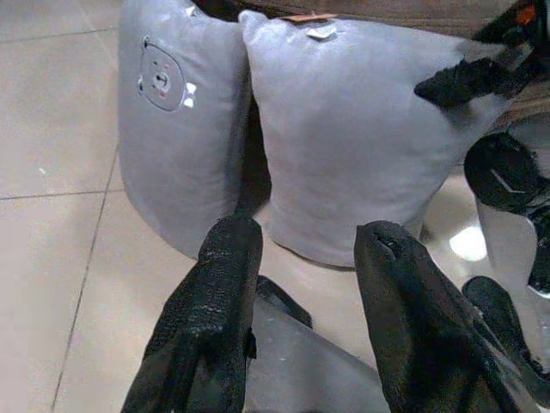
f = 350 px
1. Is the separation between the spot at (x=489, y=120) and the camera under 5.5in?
no
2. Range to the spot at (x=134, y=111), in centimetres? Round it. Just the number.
46
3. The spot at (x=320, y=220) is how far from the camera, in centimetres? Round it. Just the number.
49
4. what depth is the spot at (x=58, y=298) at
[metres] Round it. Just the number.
0.63
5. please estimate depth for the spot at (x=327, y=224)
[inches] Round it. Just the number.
19
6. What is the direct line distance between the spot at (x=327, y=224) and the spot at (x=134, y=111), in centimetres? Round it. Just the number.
30
